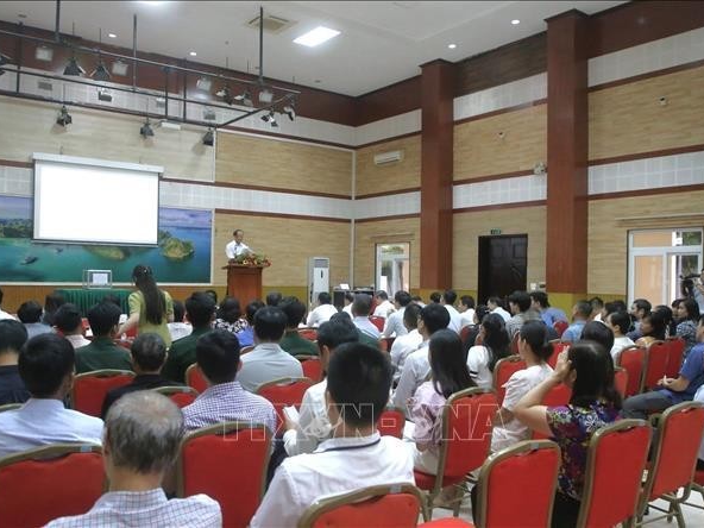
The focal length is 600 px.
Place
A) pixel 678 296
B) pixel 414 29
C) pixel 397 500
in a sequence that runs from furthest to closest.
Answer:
pixel 414 29
pixel 678 296
pixel 397 500

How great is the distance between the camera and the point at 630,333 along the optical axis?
21.3 ft

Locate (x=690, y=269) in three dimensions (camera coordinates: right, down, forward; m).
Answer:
(5.53, 0.09, 9.65)

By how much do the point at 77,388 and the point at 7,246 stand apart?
30.5 ft

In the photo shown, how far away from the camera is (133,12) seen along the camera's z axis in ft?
36.1

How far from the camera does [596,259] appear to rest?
10.8m

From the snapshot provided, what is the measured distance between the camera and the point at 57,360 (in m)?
2.29

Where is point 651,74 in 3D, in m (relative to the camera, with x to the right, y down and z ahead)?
(5.12, -3.25, 10.11)

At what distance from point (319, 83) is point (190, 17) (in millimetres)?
4359

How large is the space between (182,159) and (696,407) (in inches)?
481

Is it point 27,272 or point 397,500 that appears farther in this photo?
point 27,272

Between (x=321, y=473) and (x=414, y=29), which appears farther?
(x=414, y=29)

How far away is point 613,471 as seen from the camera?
2354 mm

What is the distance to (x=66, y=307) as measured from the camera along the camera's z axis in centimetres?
438

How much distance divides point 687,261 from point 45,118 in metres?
12.0

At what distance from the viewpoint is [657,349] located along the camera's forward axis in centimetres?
528

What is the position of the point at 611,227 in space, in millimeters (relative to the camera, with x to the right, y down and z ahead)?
(4652, -650, 10585)

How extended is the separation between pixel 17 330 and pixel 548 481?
8.57ft

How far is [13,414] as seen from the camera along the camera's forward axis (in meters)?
2.22

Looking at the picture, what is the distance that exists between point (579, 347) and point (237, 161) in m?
12.5

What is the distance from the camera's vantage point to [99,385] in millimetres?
3555

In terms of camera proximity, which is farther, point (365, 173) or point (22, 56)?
point (365, 173)

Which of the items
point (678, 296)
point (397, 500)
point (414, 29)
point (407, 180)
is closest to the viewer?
point (397, 500)
